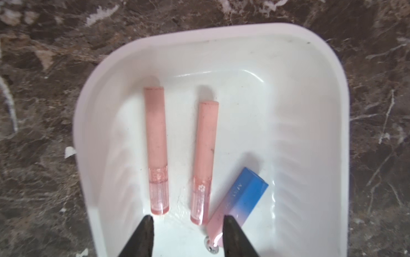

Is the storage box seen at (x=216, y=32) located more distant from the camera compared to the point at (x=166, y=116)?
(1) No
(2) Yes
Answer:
(1)
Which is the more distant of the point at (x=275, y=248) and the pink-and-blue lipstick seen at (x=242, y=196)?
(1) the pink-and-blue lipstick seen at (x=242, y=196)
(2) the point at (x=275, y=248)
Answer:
(2)
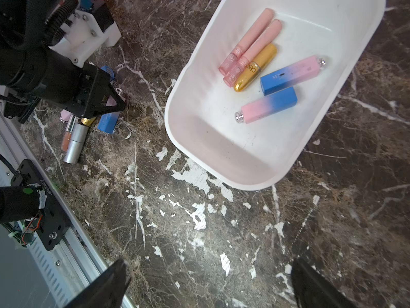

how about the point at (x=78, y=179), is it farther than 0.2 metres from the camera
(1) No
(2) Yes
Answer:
(2)
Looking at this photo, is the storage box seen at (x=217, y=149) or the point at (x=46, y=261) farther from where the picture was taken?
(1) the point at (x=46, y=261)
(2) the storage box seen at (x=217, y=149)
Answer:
(1)
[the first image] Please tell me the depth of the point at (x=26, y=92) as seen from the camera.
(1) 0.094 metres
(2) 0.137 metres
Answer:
(2)
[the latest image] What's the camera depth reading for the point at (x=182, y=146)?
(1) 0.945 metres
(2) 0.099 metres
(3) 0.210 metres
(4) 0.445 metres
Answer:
(3)
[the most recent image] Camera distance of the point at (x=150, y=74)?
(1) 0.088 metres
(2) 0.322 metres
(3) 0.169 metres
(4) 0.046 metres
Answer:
(2)
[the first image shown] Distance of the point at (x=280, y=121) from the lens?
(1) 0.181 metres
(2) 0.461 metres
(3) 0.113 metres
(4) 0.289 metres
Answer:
(1)
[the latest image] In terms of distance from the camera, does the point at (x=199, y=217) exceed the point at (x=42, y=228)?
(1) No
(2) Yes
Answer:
(1)
